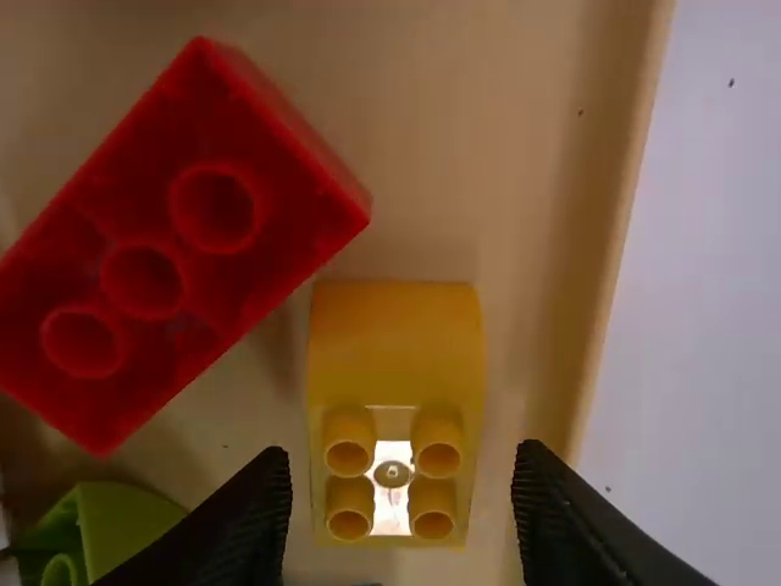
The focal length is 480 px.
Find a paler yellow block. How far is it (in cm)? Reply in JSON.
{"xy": [394, 359], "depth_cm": 8.1}
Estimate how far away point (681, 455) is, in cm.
12.0
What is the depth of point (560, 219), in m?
0.094
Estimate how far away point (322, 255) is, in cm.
7.6
